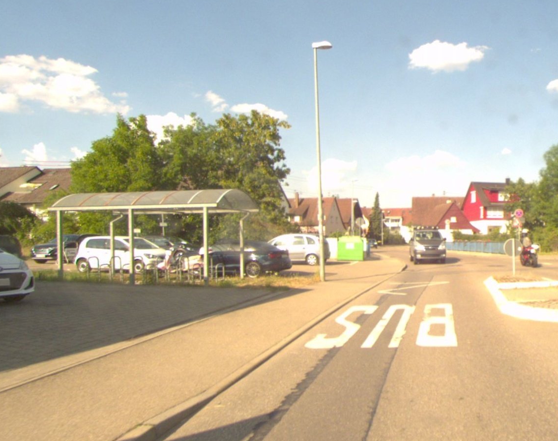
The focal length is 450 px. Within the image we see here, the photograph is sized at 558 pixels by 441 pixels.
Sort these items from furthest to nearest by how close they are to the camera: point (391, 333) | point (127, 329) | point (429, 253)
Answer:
1. point (429, 253)
2. point (127, 329)
3. point (391, 333)

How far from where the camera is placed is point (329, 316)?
9.55m

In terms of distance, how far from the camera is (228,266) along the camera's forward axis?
1771 centimetres

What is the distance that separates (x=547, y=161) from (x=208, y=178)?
28.5 m

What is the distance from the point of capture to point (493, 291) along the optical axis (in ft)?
36.7

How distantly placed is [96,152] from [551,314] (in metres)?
37.2

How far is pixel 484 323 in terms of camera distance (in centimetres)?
767

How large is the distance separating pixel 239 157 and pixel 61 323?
97.6ft

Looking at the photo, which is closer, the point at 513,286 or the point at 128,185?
the point at 513,286

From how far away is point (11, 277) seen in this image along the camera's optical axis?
34.6ft

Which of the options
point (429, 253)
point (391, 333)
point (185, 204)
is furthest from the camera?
point (429, 253)

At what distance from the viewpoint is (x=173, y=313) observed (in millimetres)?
10311

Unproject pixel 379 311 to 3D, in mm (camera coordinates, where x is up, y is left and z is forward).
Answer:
(-2061, -2304, 9883)

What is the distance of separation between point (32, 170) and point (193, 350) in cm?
6969

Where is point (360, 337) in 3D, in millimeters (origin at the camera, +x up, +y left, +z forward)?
(-1980, -1413, 7453)

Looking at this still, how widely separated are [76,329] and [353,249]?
19025 millimetres

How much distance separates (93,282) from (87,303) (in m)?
4.08

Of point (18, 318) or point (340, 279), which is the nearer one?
point (18, 318)

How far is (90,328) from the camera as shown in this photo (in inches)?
349

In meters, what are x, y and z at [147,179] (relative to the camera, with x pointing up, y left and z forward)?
(2.97, 8.94, 38.35)

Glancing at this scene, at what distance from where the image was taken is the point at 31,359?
7.06 m

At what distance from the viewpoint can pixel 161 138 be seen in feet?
135

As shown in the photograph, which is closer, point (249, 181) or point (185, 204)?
point (185, 204)
